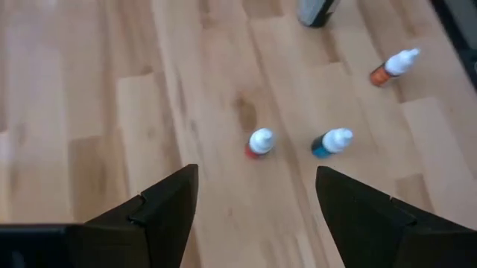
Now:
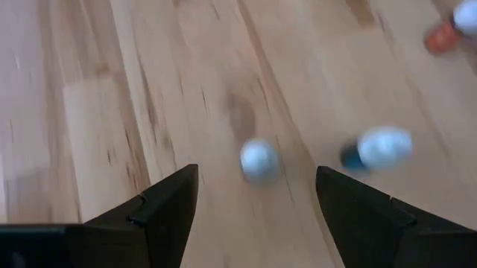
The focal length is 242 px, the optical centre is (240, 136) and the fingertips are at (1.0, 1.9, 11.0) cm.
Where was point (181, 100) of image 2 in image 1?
[204, 98]
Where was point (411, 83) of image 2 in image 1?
[358, 102]
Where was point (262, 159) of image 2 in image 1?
[259, 144]
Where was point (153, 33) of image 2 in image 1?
[186, 47]
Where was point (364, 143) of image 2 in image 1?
[326, 136]
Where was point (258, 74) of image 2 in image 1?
[260, 86]
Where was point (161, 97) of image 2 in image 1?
[191, 94]
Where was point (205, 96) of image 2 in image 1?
[222, 97]
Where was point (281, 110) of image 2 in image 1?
[274, 111]
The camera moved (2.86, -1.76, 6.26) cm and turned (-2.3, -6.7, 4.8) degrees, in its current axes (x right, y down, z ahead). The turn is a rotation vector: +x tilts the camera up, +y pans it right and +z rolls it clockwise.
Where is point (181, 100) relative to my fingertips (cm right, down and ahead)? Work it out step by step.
Match in image 1: (204, 98)
Lens distortion: small
Corrected for the turn = (204, 98) rotated by (2.3, 6.7, -4.8) degrees = (229, 90)
Shift in x = 229 - 181 = 48 px
Pixels from centre = 229 - 240 = -11 px
Depth = (focal length * move right - pixels from centre * move ahead) / shift = (242 * 2.86 - (-11) * 6.26) / 48 = (692.12 - (-68.86)) / 48 = 760.98 / 48 = 15.9 cm
Right of the camera = (x - centre x) * depth / focal length = (181 - 240) * 15.9 / 242 = -3.9 cm
Down from the camera = (y - centre y) * depth / focal length = (100 - 136) * 15.9 / 242 = -2.4 cm
Offset = (right, down, depth) - fingertips = (-3.9, -2.4, 15.9) - (1.0, 1.9, 11.0) = (-4.9, -4.3, 4.9) cm
Between the fingers? no
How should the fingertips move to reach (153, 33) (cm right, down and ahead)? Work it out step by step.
Match in image 1: (186, 47)
Lens distortion: small
Corrected for the turn = (186, 47) rotated by (2.3, 6.7, -4.8) degrees = (207, 41)
Shift in x = 207 - 153 = 54 px
Pixels from centre = 207 - 240 = -33 px
Depth = (focal length * move right - pixels from centre * move ahead) / shift = (242 * 2.86 - (-33) * 6.26) / 54 = (692.12 - (-206.58)) / 54 = 898.7 / 54 = 16.6 cm
Right of the camera = (x - centre x) * depth / focal length = (153 - 240) * 16.6 / 242 = -6.0 cm
Down from the camera = (y - centre y) * depth / focal length = (33 - 136) * 16.6 / 242 = -7.1 cm
Offset = (right, down, depth) - fingertips = (-6.0, -7.1, 16.6) - (1.0, 1.9, 11.0) = (-7.0, -9.0, 5.6) cm
Between the fingers? no
